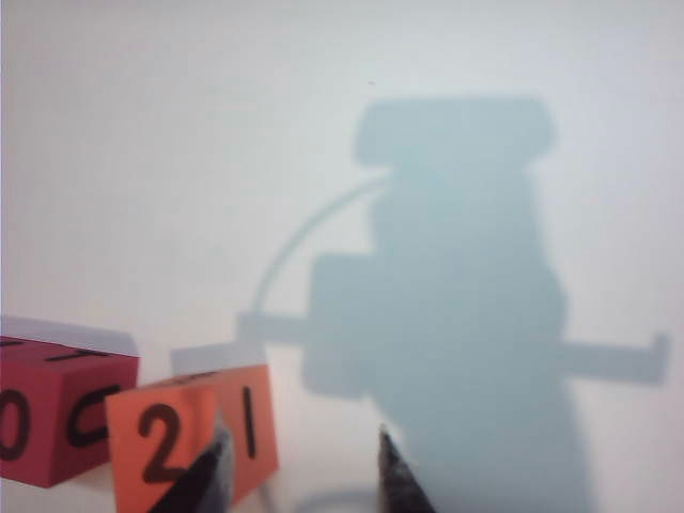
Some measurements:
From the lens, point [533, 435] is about twenty centimetres away.
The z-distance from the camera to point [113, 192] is twenty-seven centimetres.
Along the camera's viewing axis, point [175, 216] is twenty-five centimetres out.
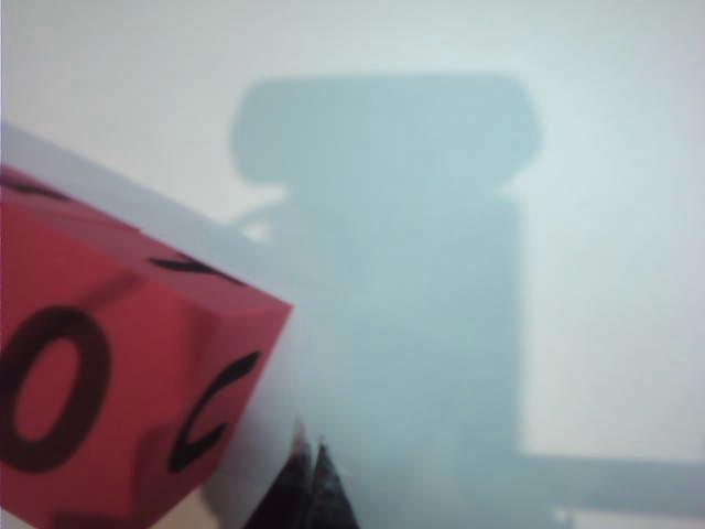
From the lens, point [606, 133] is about thirteen centimetres away.
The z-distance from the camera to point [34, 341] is nine centimetres.
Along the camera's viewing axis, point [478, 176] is fourteen centimetres out.
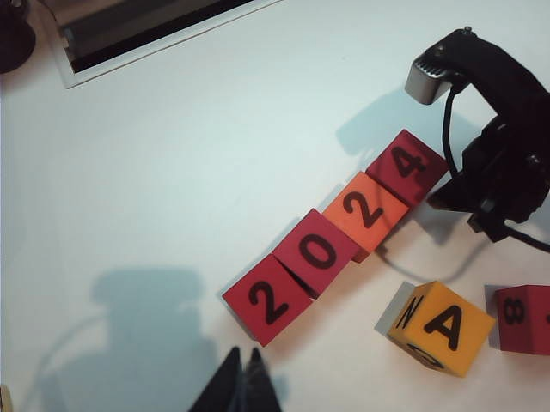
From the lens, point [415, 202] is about thirty-one centimetres away.
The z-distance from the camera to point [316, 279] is thirty centimetres.
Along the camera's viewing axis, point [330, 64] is forty-one centimetres out.
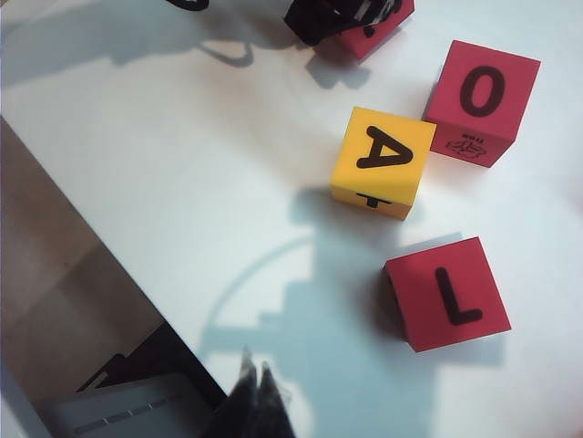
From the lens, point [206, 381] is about eighty-nine centimetres away.
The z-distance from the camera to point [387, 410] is twenty-six centimetres.
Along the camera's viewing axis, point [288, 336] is twenty-eight centimetres out.
